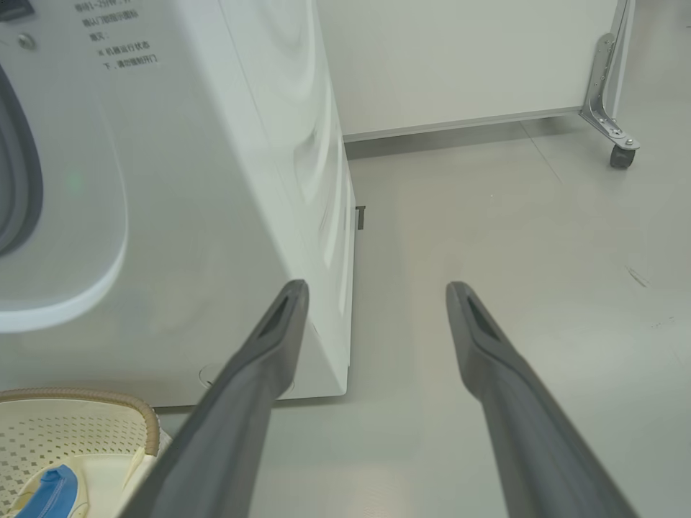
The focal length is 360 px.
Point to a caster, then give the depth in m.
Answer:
(617, 157), 0.744 m

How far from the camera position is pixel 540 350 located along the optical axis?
48.8cm

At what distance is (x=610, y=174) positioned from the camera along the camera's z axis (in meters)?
0.749

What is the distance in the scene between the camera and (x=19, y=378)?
1.415ft

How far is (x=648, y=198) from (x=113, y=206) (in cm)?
88.8

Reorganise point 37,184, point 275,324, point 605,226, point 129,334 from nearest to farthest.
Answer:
point 275,324
point 37,184
point 129,334
point 605,226

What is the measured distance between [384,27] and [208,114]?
2.242 feet

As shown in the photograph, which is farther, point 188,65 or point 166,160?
point 166,160

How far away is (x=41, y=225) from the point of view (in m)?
0.284

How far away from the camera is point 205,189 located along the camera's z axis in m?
0.232

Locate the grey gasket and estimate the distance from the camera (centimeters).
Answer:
(17, 165), 24.1 centimeters

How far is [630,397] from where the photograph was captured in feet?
1.376

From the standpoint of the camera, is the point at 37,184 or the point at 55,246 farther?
the point at 55,246

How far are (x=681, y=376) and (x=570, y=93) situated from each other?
68.9cm

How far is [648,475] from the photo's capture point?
357 millimetres

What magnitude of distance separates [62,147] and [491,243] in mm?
630

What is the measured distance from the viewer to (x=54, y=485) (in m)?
0.433

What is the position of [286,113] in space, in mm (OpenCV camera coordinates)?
(-53, -129, 315)

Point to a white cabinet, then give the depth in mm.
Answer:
(464, 58), 767 mm

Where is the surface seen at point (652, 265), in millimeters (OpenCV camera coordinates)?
(514, 10, 557)
